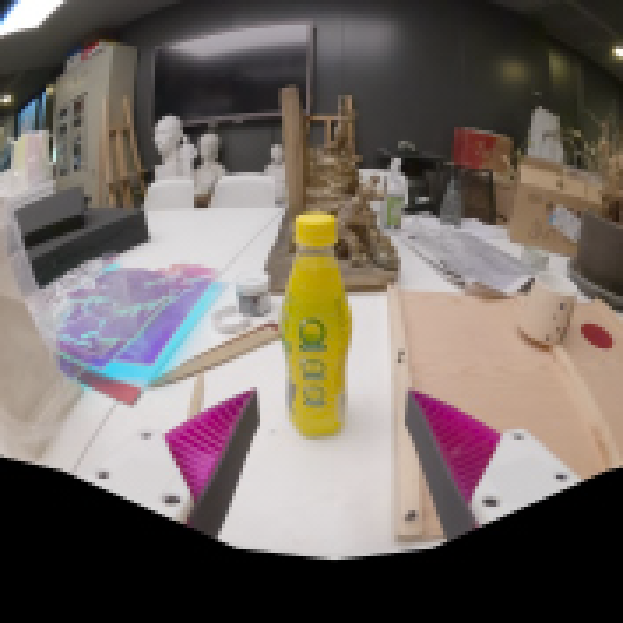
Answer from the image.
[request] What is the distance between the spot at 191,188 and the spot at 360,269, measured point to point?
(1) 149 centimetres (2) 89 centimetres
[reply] 1
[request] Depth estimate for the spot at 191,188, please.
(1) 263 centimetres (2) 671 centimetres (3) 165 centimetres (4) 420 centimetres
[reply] 3
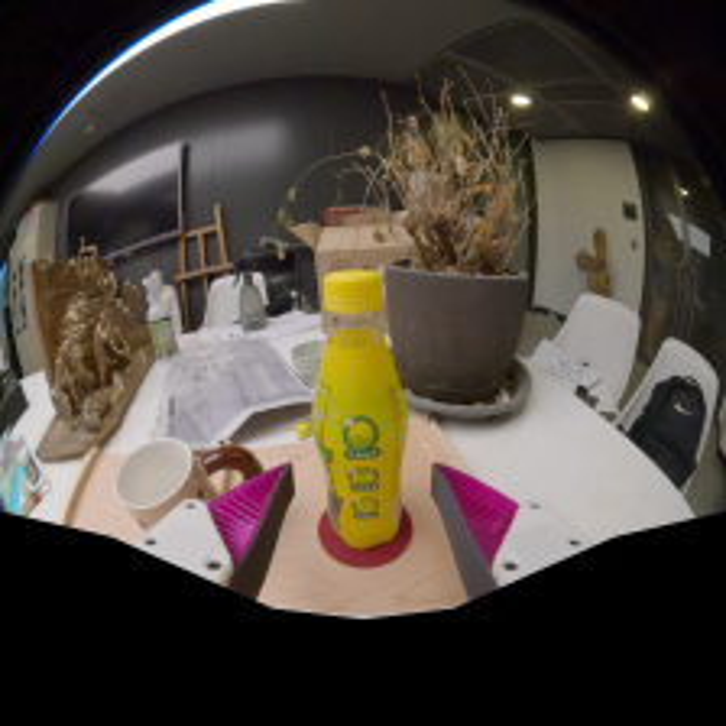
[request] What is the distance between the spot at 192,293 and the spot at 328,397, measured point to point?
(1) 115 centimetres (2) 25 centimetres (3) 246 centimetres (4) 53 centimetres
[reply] 3
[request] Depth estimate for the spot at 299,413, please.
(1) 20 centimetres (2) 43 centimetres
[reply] 2
